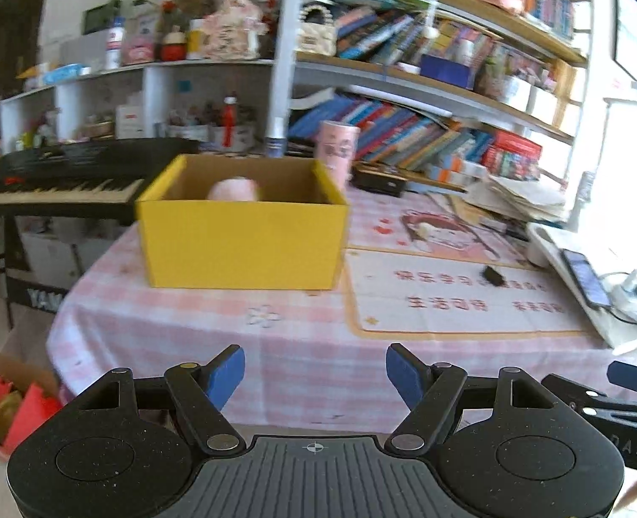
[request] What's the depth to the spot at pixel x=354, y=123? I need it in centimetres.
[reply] About 83.6 centimetres
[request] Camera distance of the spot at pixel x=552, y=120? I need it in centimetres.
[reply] About 75.7 centimetres
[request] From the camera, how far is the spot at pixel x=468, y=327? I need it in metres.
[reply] About 0.379 metres
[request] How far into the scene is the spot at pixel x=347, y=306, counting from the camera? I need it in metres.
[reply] About 0.385 metres
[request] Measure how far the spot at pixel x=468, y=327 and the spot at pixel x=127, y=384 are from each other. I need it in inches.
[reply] About 15.8 inches
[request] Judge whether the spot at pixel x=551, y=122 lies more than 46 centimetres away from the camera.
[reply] Yes
